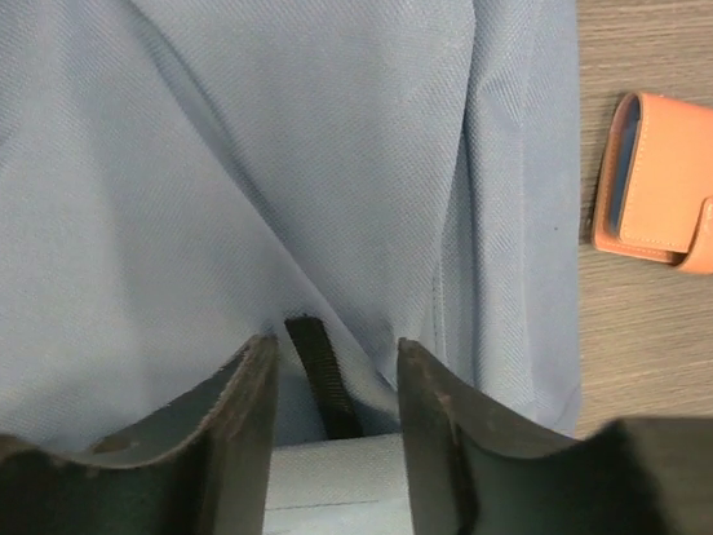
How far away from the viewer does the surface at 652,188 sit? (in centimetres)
24.3 cm
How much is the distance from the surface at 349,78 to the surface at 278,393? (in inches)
3.3 in
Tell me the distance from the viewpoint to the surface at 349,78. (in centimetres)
12.5 cm
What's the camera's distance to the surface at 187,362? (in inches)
5.5 in
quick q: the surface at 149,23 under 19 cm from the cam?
Yep
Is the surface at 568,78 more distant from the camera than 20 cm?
Nope
